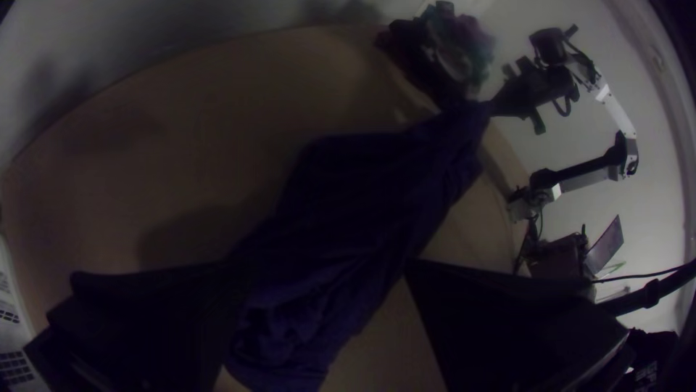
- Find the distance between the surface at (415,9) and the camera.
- 86.4 cm
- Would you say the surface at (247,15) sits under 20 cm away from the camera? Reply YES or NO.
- NO
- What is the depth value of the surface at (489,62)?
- 49.7 cm
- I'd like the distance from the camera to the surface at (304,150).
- 32.2 cm
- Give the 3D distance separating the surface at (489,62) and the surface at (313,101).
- 50.7 cm
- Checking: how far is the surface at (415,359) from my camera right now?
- 29.4 cm
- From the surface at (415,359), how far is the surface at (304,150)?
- 33.6 cm
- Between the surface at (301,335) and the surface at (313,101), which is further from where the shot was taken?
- The surface at (313,101)
